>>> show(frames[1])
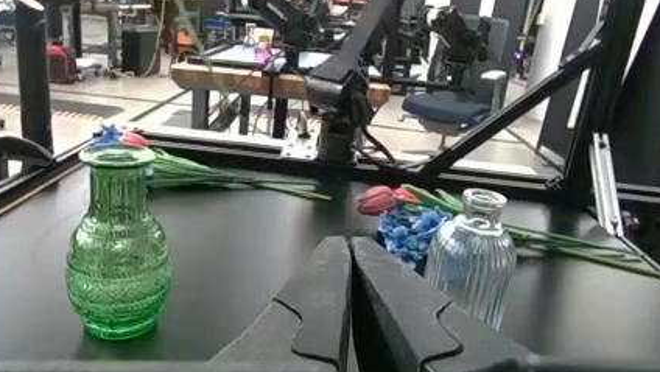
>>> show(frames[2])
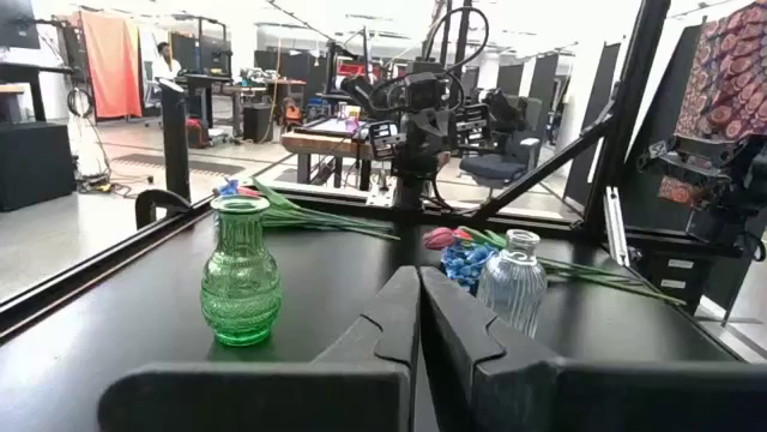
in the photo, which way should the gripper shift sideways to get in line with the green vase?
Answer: Left
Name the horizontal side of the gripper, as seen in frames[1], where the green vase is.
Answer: Left
